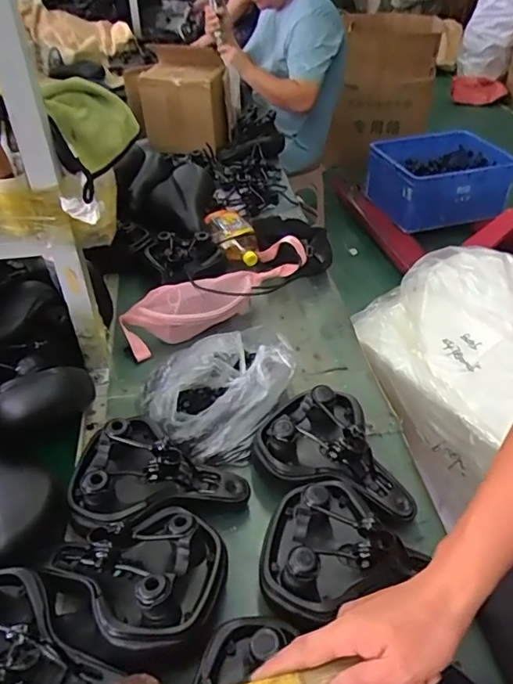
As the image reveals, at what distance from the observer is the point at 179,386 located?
826mm

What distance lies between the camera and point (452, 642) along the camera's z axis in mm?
397

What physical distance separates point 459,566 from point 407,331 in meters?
0.911

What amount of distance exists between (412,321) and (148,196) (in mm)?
760

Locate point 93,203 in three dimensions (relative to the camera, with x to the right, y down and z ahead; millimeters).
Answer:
(-241, -204, 781)

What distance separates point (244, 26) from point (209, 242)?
164.4 cm

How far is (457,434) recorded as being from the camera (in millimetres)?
1105

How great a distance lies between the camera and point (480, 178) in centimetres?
237.2

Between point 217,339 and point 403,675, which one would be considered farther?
point 217,339

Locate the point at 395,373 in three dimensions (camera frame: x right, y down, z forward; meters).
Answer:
(0.319, 0.073, 1.214)

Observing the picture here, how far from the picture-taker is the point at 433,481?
117.1cm

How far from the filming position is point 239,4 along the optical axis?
7.085 feet

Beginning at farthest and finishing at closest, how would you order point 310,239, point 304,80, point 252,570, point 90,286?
point 304,80
point 310,239
point 90,286
point 252,570

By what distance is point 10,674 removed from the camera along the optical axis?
522 millimetres

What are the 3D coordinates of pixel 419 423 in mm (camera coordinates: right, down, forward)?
(355, 178, 1149)

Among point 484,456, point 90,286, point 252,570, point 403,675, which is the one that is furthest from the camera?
point 484,456

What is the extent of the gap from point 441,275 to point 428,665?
1.113 meters

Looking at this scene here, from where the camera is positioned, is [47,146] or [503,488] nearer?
[503,488]

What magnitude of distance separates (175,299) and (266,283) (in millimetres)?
201

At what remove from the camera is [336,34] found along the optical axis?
1.901 m

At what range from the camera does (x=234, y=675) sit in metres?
0.566

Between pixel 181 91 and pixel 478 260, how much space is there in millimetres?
1036
